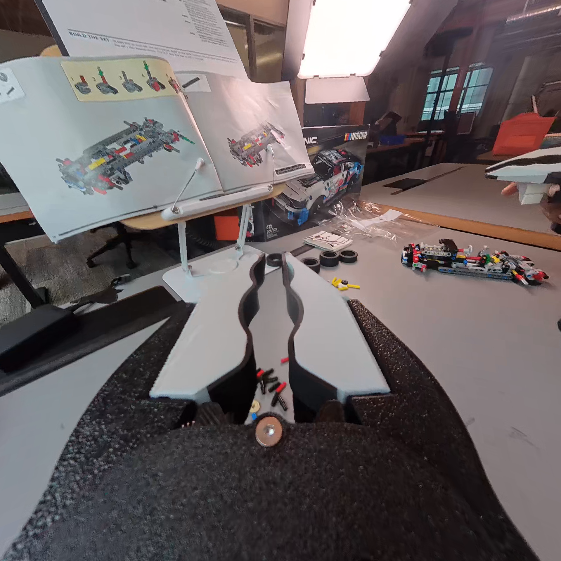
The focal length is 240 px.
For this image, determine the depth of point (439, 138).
391.0 cm
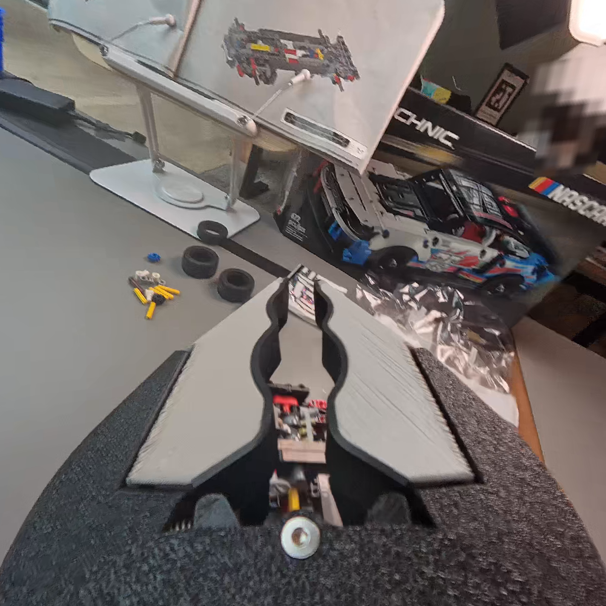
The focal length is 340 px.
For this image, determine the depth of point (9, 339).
28.5 cm
